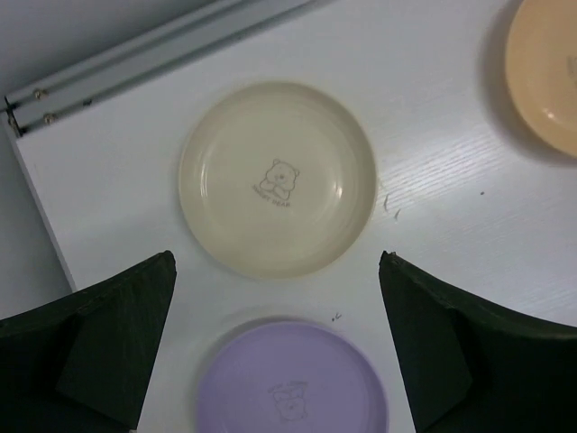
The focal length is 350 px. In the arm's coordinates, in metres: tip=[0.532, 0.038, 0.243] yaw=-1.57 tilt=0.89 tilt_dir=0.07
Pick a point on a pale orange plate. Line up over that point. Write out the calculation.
Pale orange plate: at (542, 47)
Going straight down, the gripper lands at: (303, 237)
Offset right in the image ≈ 0.243 m
Offset up in the image ≈ 0.191 m
Image right, in the arm's axes = (cos(yaw), sin(yaw)) = (cos(-1.57), sin(-1.57)) = (0.001, -1.000)
Image up, in the arm's axes = (-sin(yaw), cos(yaw)) = (1.000, 0.001)
Move = offset right × image right + offset up × image up = 0.243 × (0.001, -1.000) + 0.191 × (1.000, 0.001) = (0.191, -0.243) m
Goal = tip + move = (0.532, 0.038) + (0.191, -0.243) = (0.723, -0.205) m
Length of the move = √(0.191² + (-0.243)²) = 0.309 m
Already lined up (within 0.02 m)? 0.309 ≥ 0.02, so no
